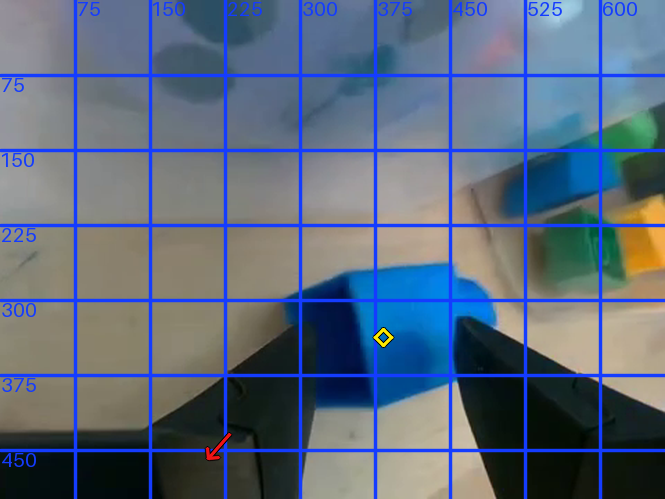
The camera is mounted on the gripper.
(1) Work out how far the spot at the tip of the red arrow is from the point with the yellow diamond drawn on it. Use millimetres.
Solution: 58
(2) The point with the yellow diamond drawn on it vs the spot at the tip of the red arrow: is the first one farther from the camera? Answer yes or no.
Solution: yes
